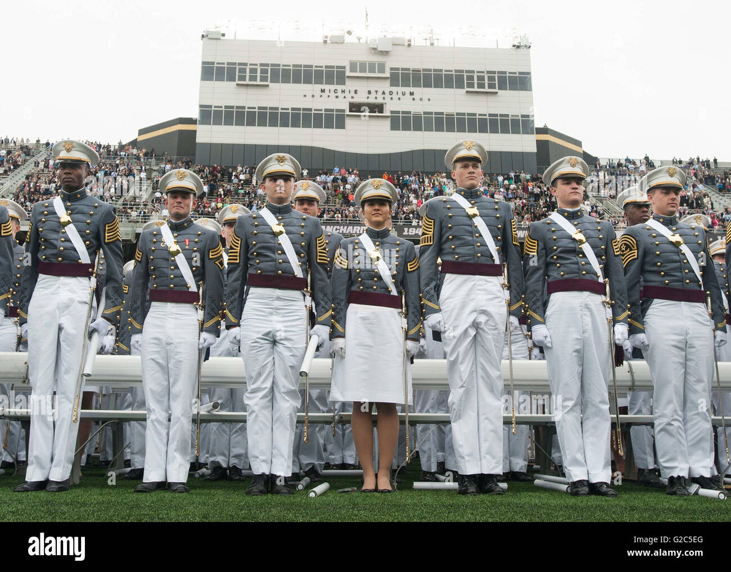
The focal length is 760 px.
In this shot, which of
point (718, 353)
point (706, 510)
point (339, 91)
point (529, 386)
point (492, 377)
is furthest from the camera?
point (339, 91)

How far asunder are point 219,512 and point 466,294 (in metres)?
2.84

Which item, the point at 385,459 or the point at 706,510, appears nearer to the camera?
the point at 706,510

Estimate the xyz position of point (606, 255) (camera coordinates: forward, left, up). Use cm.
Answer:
(713, -228, 28)

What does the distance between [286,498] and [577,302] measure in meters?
3.08

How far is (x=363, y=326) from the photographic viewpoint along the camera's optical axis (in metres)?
6.92

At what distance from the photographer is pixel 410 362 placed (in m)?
7.05

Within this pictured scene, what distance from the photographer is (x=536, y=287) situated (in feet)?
22.8

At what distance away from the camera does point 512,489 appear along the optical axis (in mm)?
7078

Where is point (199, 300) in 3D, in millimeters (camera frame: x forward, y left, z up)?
(7074, 1557, -140)

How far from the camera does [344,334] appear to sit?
688 cm

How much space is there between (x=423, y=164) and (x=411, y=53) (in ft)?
28.0

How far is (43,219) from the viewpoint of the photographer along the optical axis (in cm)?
704

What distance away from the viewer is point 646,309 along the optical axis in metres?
7.51

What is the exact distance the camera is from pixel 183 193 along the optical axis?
737 cm

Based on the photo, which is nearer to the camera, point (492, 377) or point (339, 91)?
point (492, 377)

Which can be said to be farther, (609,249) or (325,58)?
(325,58)

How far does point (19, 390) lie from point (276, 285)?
12.9 feet

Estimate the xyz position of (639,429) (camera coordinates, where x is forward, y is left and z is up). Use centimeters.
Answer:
(879, -319, -167)

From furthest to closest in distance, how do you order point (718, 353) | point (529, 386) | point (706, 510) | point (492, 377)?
point (718, 353)
point (529, 386)
point (492, 377)
point (706, 510)

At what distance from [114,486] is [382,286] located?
3.25 m

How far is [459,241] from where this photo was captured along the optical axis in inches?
269

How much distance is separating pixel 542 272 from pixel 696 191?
1876 inches
